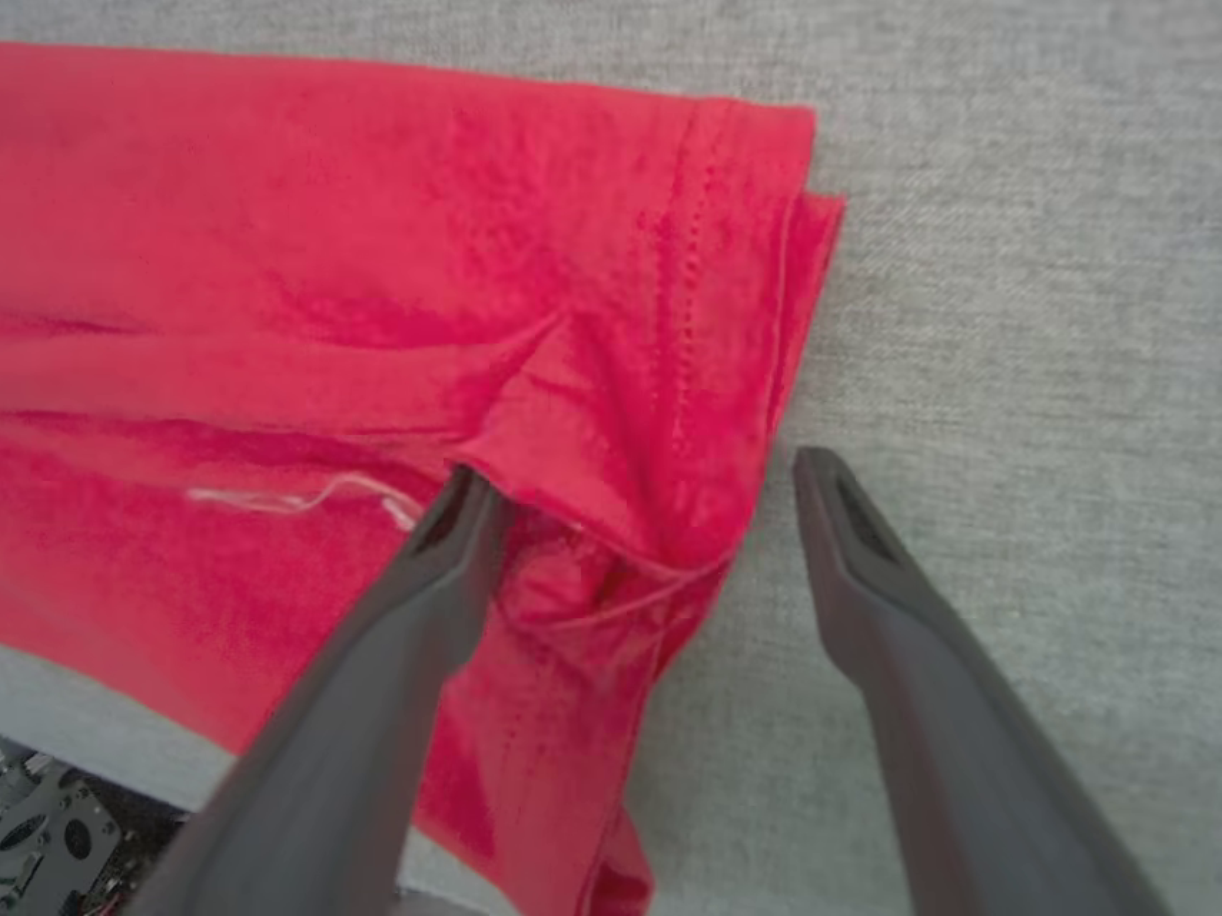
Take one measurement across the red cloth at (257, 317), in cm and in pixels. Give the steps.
True size: about 13.3 cm
Opposite edges: (213, 739), (285, 58)
Size in the image = sqrt((285 - 213)^2 + (739 - 58)^2) = 685 px
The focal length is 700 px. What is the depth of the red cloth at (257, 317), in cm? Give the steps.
Distance from the camera = focal length * true size / size in the image = 700 * 13.3 / 685 = 13.6 cm
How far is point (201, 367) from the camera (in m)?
0.13
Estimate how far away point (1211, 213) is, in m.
0.09
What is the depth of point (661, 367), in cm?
10.4
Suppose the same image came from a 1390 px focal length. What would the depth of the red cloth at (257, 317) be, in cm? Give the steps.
Distance from the camera = focal length * true size / size in the image = 1390 * 13.3 / 685 = 27.0 cm
